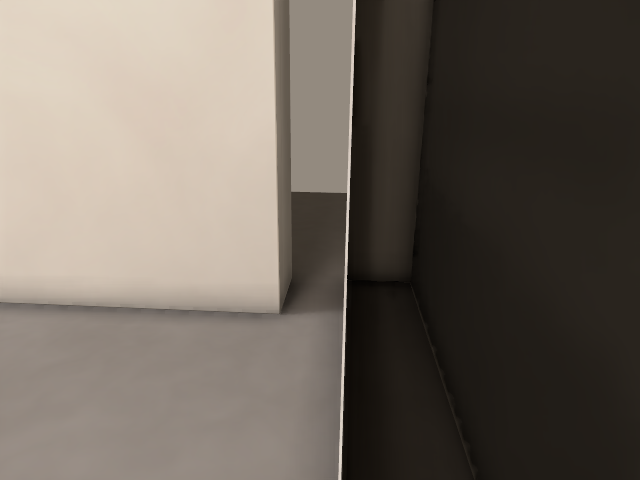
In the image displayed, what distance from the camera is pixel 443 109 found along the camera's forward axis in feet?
1.515

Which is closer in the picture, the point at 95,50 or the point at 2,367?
the point at 2,367

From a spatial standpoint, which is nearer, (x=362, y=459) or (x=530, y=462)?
(x=530, y=462)

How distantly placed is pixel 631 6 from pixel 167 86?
42.9 centimetres

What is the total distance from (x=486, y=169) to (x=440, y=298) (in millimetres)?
176

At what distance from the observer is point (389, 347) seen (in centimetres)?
47.8

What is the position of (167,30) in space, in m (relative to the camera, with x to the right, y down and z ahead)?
(-0.160, -0.220, 0.454)

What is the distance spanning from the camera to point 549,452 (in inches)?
8.11

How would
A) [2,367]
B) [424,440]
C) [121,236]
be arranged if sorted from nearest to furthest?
1. [424,440]
2. [2,367]
3. [121,236]

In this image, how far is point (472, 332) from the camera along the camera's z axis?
13.15 inches

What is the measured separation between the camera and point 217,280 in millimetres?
539

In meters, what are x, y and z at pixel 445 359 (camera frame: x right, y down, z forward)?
(0.122, 0.116, 0.418)

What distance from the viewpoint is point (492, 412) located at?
0.934 feet

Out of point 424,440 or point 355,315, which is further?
point 355,315

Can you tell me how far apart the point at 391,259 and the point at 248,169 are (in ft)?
0.865

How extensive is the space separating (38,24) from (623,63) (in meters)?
0.536

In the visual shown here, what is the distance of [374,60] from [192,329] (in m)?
0.408

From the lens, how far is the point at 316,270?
2.270ft

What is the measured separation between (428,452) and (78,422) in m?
0.288

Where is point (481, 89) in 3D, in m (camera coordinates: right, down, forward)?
(0.123, -0.115, 0.330)

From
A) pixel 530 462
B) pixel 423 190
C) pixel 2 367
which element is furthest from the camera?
pixel 423 190

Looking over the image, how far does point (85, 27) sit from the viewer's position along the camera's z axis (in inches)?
18.04

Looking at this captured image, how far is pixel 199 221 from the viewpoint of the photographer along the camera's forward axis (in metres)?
0.517
